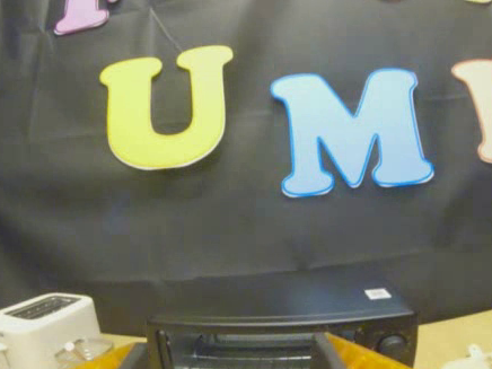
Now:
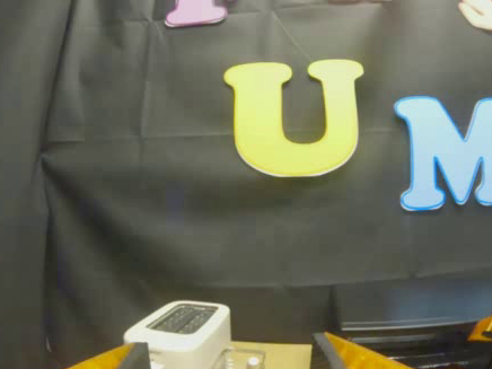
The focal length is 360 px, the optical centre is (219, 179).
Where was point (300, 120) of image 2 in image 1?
[169, 111]
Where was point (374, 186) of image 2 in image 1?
[254, 173]
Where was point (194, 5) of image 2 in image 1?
[80, 11]
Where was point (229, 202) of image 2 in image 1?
[108, 198]
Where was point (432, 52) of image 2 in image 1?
[319, 28]
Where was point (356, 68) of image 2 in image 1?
[225, 53]
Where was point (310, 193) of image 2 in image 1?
[187, 184]
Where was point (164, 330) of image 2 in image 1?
[19, 316]
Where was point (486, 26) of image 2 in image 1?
out of view
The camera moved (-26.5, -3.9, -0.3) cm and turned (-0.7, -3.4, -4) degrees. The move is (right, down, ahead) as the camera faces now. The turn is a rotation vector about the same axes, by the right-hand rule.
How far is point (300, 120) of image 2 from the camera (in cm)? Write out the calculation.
In image 1: (169, 111)
Lens distortion: too large to triangulate
Depth ≈ 89.3 cm
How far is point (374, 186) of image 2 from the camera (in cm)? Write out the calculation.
In image 1: (254, 173)
Lens distortion: too large to triangulate
Depth ≈ 83.5 cm
